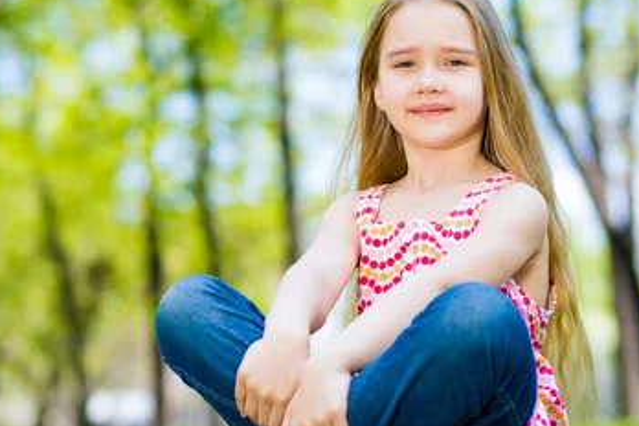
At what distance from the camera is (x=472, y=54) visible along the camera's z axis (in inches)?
146

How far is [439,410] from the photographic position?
295 centimetres

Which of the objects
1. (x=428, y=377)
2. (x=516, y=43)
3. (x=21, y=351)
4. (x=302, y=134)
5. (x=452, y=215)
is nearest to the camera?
(x=428, y=377)

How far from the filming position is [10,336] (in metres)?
33.3

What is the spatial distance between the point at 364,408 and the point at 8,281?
95.5ft

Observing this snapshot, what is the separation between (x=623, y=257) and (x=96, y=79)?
10.7 metres

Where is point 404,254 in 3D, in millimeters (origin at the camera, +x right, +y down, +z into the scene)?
(260, 126, 3623)

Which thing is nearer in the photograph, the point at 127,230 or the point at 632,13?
the point at 632,13

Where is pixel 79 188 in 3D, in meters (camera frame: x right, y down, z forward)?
(-4.95, -0.51, 24.88)

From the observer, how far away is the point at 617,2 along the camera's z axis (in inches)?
681

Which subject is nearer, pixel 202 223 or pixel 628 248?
pixel 628 248

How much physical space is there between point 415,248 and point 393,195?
12.9 inches

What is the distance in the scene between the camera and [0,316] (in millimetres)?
32253

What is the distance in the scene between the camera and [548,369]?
11.9ft

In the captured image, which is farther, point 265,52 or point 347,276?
point 265,52

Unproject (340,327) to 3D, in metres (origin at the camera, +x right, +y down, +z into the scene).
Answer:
(0.07, 0.38, 3.95)

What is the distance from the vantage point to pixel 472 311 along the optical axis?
2870mm

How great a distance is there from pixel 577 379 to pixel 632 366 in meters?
11.9

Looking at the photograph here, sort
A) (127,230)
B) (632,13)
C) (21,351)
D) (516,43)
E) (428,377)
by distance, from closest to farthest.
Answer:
(428,377) < (516,43) < (632,13) < (127,230) < (21,351)

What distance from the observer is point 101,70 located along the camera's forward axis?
22056 mm

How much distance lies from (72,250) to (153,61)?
32.6 feet

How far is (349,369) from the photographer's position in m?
3.11

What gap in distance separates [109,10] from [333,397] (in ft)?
59.4
